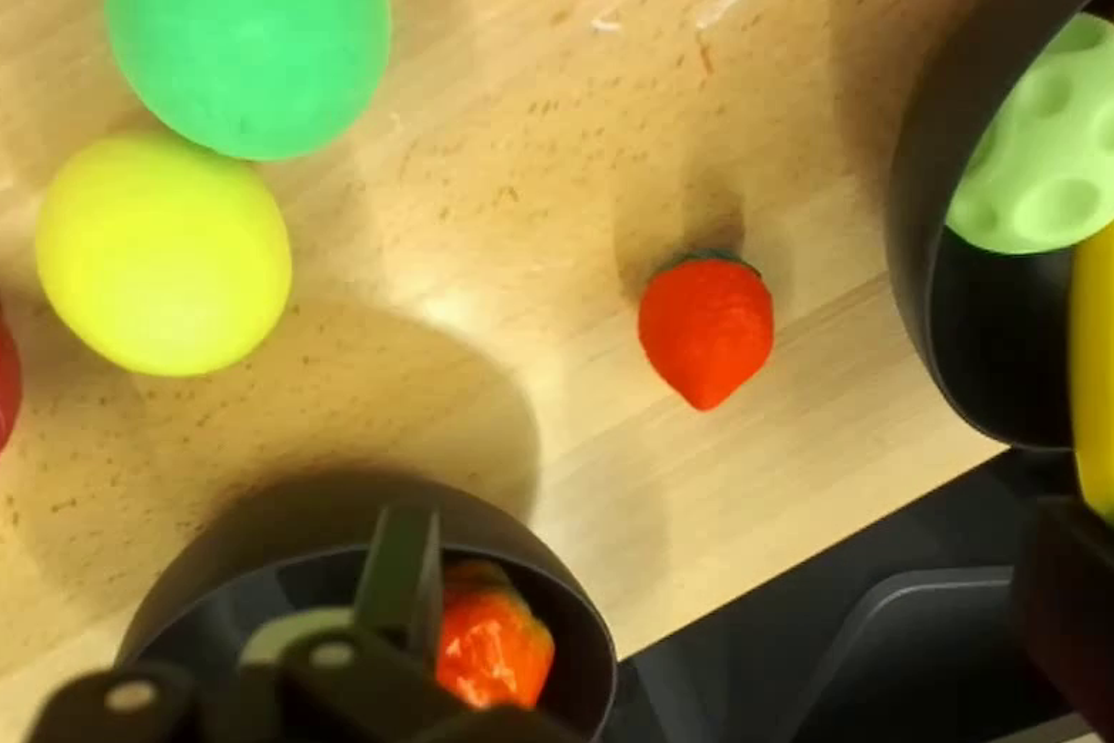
Q1. Any idea how wide the red strawberry @ <704, 333> is in centimetres?
A1. 4

Q2. How far is the red strawberry @ <704, 333> from the pale green ball @ <1064, 145> in centimetres?
A2. 11

Q3. Where along the depth axis is the pale green ball @ <1064, 145>, counting from the camera in centimetres?
A3. 27

